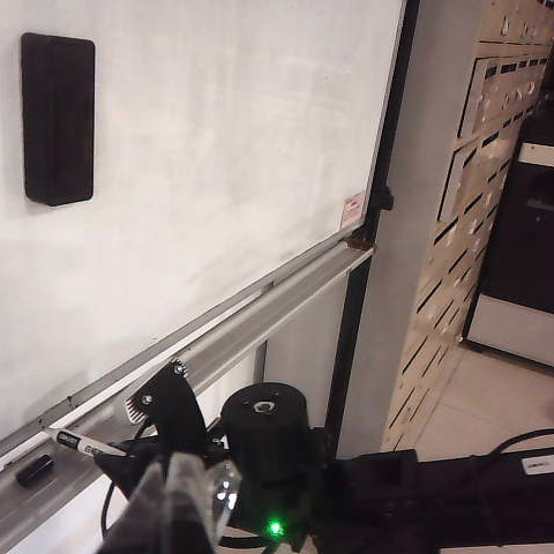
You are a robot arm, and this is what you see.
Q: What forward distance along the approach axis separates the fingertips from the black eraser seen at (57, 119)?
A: About 338 mm.
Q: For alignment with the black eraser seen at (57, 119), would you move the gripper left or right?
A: Left.
